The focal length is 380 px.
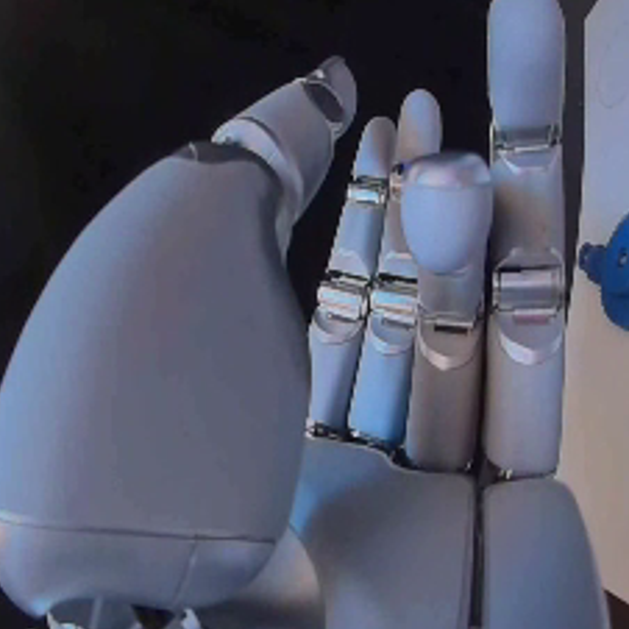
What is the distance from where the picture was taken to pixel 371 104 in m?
0.626

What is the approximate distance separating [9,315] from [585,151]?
3.215 ft

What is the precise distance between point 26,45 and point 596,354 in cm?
124.3

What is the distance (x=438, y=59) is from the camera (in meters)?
0.619

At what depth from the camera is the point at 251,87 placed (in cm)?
64.8

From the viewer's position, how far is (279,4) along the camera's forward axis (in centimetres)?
65.7

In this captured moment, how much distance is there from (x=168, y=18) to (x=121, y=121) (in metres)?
0.224

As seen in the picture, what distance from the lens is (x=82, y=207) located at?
65.6 centimetres

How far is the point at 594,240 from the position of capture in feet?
0.816

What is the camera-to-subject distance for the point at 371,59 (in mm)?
631

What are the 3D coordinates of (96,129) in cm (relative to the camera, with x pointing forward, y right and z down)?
(66.9, -46.6, -30.3)

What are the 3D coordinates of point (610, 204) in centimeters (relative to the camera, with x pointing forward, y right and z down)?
(23.4, 22.8, -5.4)

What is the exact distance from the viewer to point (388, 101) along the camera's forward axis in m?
0.624

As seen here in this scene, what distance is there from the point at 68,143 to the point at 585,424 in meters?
0.920

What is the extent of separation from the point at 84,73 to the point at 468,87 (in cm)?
83.9

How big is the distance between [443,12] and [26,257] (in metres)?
0.972

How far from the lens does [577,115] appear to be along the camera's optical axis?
0.294 metres

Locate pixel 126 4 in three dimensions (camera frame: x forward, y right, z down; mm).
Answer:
(695, -451, -587)
